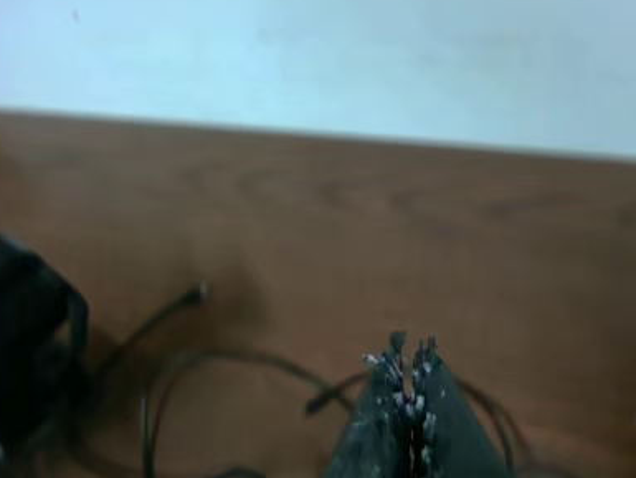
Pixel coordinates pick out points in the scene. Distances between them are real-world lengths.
### Distance of the point at (x=605, y=329) relative to the point at (x=119, y=351)? A rough figure will do.
454 mm.

### For my depth test, please say which of the point at (x=94, y=86) and the point at (x=123, y=435) is the farther object.
The point at (x=94, y=86).

### What's the spatial distance between the point at (x=123, y=435) and the point at (x=498, y=432)? A rough figure will do.
316 mm.

### Which sits closer to the camera, the point at (x=511, y=344) or the point at (x=119, y=351), in this frame?
The point at (x=511, y=344).

### Is the point at (x=126, y=48) more than 490 mm from where the picture was taken?
Yes.

### What's the distance to the point at (x=605, y=329) from the camera position? A rough figure will do.
433 mm.

### How far off is the point at (x=498, y=432) from whoever took this picture? A rough figure will do.
403 mm.

### Measure the point at (x=126, y=48) to the point at (x=511, y=344), straight line. A rough figure will do.
628 mm.

